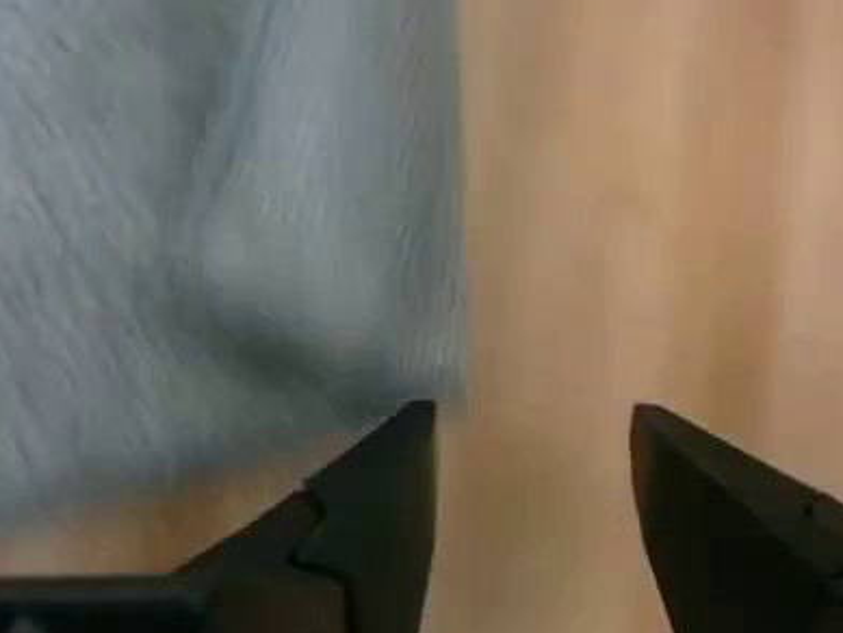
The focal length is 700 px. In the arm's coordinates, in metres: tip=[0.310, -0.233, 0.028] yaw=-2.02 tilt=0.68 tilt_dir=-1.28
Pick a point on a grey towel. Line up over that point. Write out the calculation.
Grey towel: pixel (115, 280)
Spot straight below the gripper: (485, 426)
Gap right in the image ≈ -0.058 m
Gap up in the image ≈ 0.022 m
Image right, in the arm's axes = (cos(yaw), sin(yaw)) = (cos(-2.02), sin(-2.02)) = (-0.434, -0.901)
Image up, in the arm's axes = (-sin(yaw), cos(yaw)) = (0.901, -0.434)
Move = gap right * image right + gap up * image up = -0.058 * (-0.434, -0.901) + 0.022 * (0.901, -0.434) = (0.045, 0.043) m
Goal = tip + move = (0.310, -0.233) + (0.045, 0.043) = (0.355, -0.190) m
Length of the move = sqrt(0.045^2 + 0.043^2) = 0.062 m
Lined up before moving (within 0.02 m)? 0.062 >= 0.02, so no
